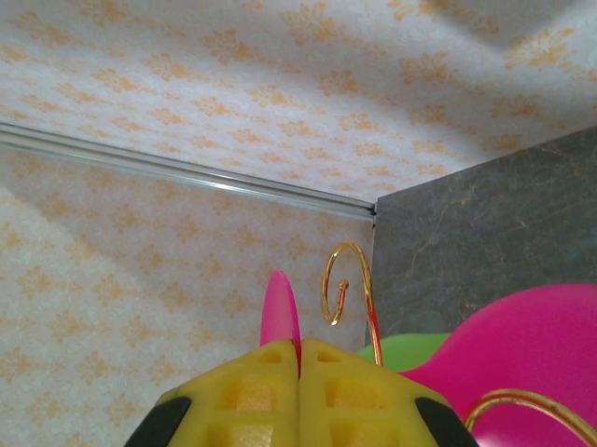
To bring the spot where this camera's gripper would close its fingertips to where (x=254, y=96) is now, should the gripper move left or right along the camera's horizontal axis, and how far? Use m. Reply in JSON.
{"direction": "left", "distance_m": 0.061}

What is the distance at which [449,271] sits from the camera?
58.6 cm

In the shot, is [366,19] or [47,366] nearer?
[366,19]

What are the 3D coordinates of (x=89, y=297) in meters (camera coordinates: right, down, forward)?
(-0.402, 0.146, 0.683)

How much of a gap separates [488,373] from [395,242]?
634 mm

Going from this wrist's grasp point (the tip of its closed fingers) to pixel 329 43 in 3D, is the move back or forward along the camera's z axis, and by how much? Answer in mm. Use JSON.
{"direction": "forward", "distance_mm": 249}

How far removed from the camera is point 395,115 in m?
0.458

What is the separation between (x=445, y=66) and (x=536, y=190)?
0.743ft

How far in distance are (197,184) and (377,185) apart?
38.0 centimetres

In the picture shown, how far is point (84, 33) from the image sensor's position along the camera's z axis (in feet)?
1.216

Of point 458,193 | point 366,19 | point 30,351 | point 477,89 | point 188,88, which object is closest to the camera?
point 366,19

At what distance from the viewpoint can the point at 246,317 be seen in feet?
2.562

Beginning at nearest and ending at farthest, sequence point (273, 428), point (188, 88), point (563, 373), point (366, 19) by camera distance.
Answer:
point (273, 428) < point (563, 373) < point (366, 19) < point (188, 88)

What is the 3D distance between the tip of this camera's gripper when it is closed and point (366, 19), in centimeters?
30.0

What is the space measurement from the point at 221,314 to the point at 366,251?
0.374 metres

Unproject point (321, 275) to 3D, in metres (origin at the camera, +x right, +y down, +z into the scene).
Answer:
(0.044, 0.128, 0.853)

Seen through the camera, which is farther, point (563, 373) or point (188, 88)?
point (188, 88)

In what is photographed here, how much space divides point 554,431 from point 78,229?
30.32 inches

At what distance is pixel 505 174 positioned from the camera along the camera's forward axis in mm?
516

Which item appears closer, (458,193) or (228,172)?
(458,193)

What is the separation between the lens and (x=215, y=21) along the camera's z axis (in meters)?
0.330

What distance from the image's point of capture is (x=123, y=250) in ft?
2.338

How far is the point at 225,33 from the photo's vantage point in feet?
1.136

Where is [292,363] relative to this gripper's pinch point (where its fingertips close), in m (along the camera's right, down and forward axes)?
(-0.002, -0.005, -0.017)

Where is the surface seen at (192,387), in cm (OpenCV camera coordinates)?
(-2.0, 3.1, 6.7)

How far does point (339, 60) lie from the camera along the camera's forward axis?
366 mm

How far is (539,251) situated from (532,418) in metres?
0.404
